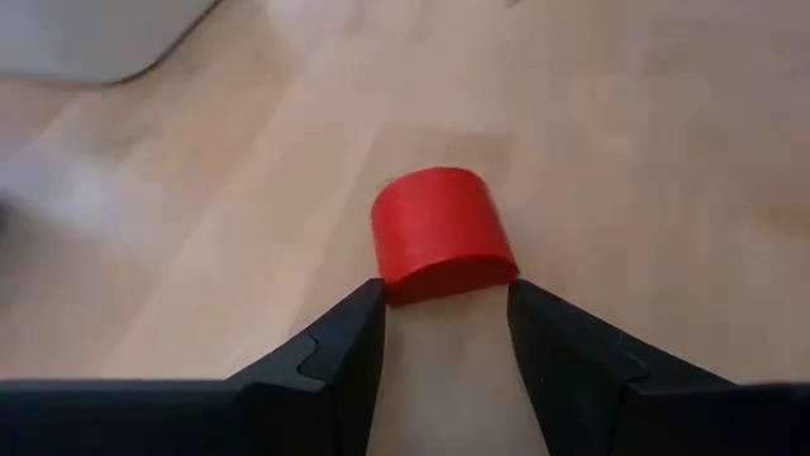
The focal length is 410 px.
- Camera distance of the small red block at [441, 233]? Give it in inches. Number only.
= 4.2
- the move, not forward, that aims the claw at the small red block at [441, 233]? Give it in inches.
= left 0.1 / up 0.7
